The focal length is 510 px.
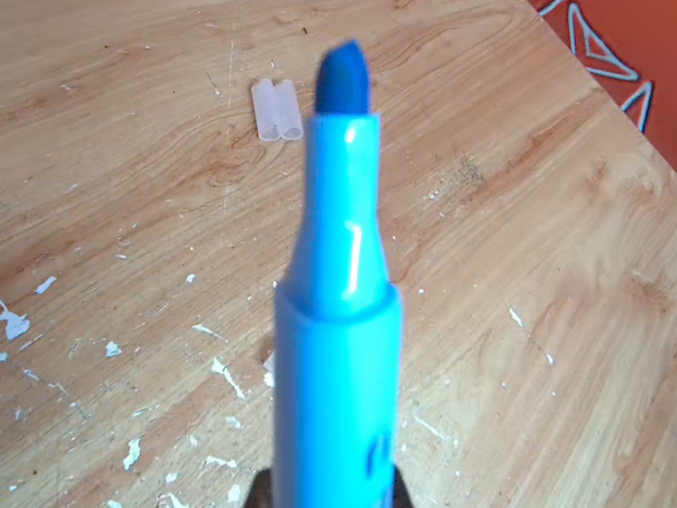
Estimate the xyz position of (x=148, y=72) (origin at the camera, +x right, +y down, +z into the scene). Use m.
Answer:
(-0.120, -0.107, 0.309)

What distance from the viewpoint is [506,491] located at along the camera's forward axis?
312mm

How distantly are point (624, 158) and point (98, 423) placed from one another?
48.8 cm

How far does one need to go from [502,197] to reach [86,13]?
31.8cm

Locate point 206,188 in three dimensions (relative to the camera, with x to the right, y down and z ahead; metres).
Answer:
(-0.078, -0.037, 0.298)

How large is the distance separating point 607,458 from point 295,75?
12.43 inches

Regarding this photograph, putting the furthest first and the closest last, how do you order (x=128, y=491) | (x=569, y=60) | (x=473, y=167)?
(x=569, y=60), (x=473, y=167), (x=128, y=491)

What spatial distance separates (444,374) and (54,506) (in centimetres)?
21.2

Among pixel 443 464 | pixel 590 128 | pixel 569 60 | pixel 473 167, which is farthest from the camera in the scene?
pixel 569 60

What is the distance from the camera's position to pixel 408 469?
0.956ft

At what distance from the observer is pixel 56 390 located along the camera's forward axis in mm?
232

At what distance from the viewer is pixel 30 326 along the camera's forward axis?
0.24 meters

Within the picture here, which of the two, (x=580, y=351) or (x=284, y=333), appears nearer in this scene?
(x=284, y=333)

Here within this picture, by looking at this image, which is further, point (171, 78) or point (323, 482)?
point (171, 78)

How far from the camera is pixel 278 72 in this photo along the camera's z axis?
35.5 centimetres

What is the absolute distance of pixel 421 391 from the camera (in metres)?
0.31

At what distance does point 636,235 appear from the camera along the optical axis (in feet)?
1.50

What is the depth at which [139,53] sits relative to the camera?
1.022 ft

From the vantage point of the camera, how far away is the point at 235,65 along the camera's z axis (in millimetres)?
341

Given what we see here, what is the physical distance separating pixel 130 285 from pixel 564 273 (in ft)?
1.02

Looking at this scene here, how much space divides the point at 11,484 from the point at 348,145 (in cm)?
23.2

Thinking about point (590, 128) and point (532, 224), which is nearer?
point (532, 224)

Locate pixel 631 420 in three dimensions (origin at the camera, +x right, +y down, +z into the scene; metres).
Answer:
(0.199, 0.104, 0.373)
